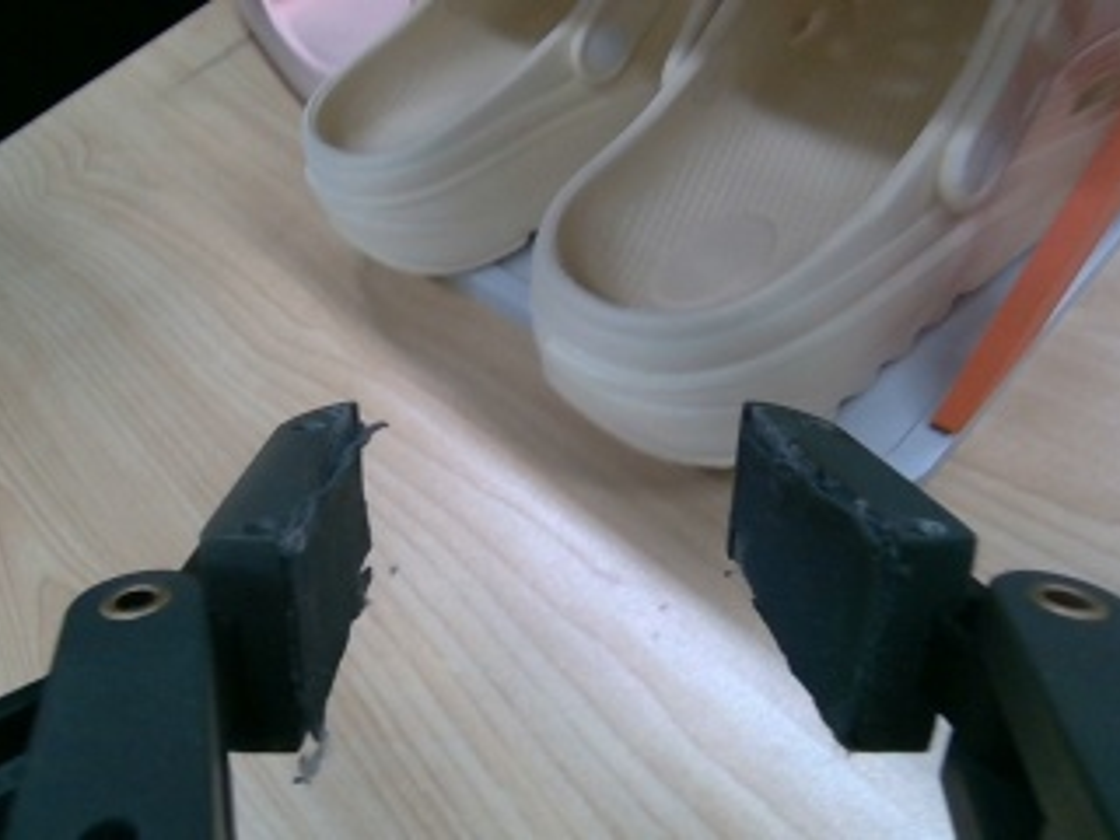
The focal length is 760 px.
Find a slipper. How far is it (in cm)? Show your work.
Position in the image: (848, 162)
Edge pixels: (693, 46), (972, 290)
Span in the image = √((972 - 693)² + (290 - 46)²) = 371 px
Real span ≈ 10.1 cm
Distance = focal length × real span / span in the image = 760 × 10.1 / 371 = 20.7 cm
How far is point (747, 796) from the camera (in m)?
0.17
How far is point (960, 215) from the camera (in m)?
0.18
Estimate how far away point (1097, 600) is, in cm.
6.7
